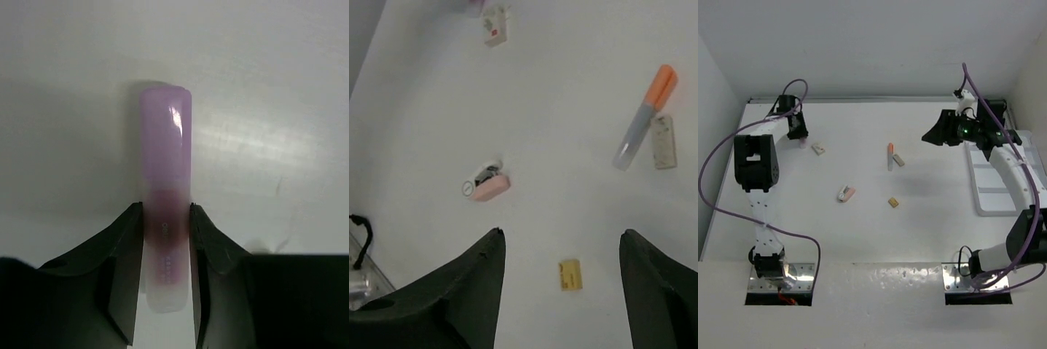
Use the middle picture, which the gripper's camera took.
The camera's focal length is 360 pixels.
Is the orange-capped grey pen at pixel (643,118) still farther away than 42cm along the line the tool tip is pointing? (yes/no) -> No
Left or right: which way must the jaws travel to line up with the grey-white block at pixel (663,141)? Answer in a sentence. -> To bring the tool in line with the grey-white block at pixel (663,141), nudge it right.
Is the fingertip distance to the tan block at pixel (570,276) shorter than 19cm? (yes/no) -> No
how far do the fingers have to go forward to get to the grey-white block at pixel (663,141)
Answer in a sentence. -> In the gripper's forward direction, the gap from the tips to the grey-white block at pixel (663,141) measures 18.9cm.
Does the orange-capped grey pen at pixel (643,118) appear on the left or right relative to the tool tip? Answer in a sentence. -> Horizontally, the orange-capped grey pen at pixel (643,118) is offset from the gripper to the right.
